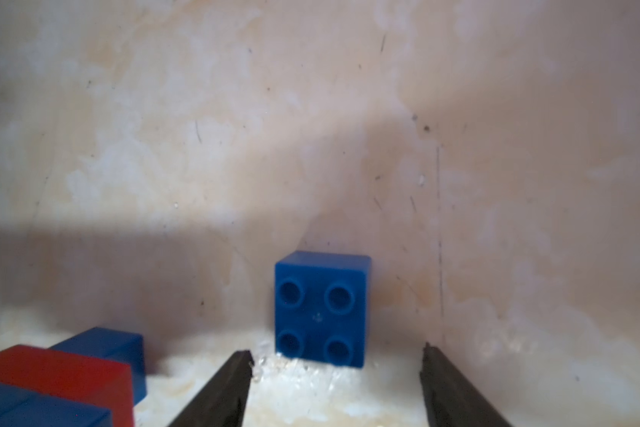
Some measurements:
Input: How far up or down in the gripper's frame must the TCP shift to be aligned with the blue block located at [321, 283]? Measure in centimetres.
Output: The up/down offset of the blue block located at [321, 283] from the tool axis, in gripper coordinates, is 3 centimetres up.
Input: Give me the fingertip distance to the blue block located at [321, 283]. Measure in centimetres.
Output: The blue block located at [321, 283] lies roughly 3 centimetres from the fingertips.
